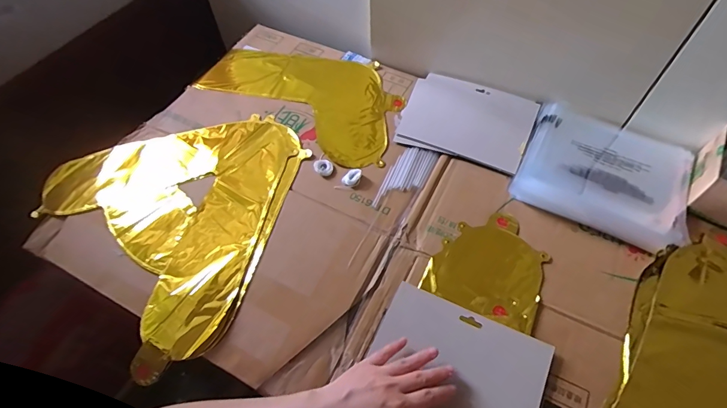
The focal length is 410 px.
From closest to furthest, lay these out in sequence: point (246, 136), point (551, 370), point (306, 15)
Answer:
1. point (551, 370)
2. point (246, 136)
3. point (306, 15)

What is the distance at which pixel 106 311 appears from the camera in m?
1.186

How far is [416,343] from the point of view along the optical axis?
1.657 ft

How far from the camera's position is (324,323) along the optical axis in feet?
1.714

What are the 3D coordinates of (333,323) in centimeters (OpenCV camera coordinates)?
(-3.8, 15.3, 52.1)

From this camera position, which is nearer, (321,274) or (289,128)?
(321,274)

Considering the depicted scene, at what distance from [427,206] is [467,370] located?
23.1 cm

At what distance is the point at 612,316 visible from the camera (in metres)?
0.510

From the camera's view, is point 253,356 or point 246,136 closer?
point 253,356

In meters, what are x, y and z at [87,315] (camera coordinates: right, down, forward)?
(-0.780, 0.315, 1.156)

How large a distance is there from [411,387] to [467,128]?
43.1 centimetres

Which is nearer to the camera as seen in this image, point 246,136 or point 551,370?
point 551,370

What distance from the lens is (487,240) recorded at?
0.573 metres

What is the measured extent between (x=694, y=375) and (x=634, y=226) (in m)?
0.195

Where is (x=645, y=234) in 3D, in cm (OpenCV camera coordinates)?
(39.0, 4.2, 56.6)

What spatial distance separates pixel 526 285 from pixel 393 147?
0.963 feet

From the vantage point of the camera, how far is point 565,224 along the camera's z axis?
1.953ft

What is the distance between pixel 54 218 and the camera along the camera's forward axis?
2.069ft

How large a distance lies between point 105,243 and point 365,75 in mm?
520

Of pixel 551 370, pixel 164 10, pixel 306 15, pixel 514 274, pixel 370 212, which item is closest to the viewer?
pixel 551 370

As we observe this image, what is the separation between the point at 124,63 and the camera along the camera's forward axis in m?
1.103

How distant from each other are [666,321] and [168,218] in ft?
2.259

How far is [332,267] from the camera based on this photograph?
1.832ft
